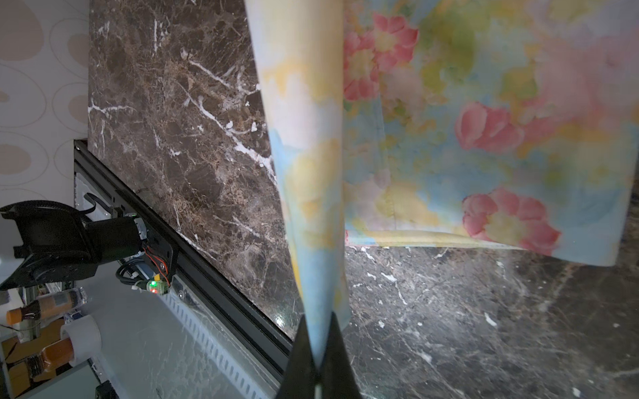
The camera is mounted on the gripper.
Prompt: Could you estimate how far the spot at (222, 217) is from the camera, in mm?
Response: Approximately 292 millimeters.

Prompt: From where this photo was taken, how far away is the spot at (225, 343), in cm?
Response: About 31.5 centimeters from the camera.

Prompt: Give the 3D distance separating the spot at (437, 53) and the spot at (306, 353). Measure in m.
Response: It comes to 0.179 meters.

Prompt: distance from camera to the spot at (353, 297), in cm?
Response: About 21.5 centimeters.

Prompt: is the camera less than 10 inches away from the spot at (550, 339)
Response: Yes.

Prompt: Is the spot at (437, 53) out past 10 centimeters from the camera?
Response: Yes.

